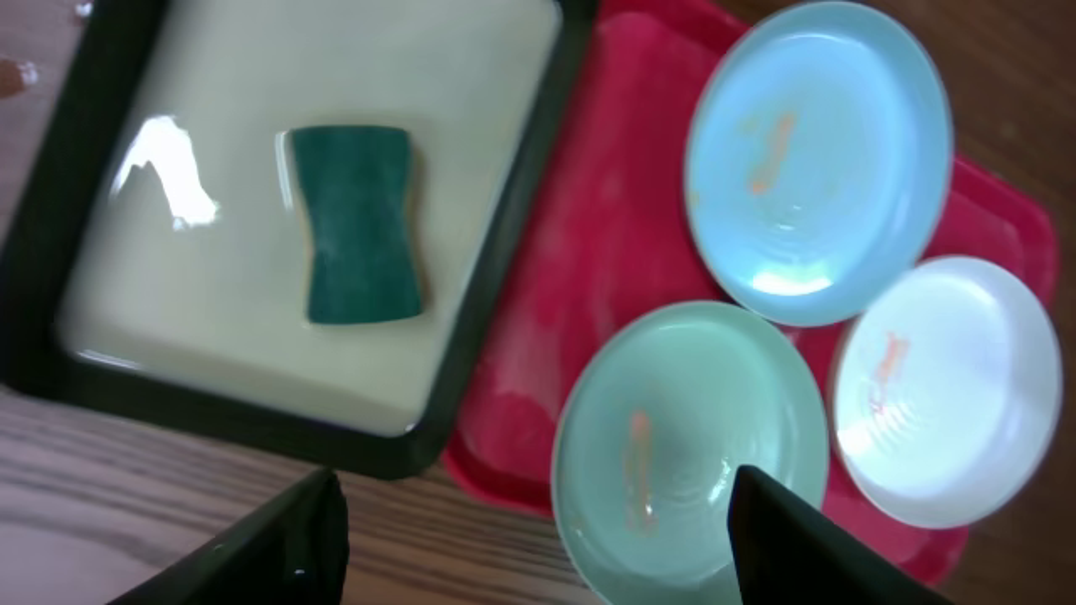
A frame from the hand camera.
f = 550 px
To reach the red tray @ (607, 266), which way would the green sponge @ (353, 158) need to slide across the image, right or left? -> right
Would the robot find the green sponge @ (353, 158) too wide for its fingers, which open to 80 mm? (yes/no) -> no
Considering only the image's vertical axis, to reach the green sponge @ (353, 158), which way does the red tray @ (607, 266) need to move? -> up
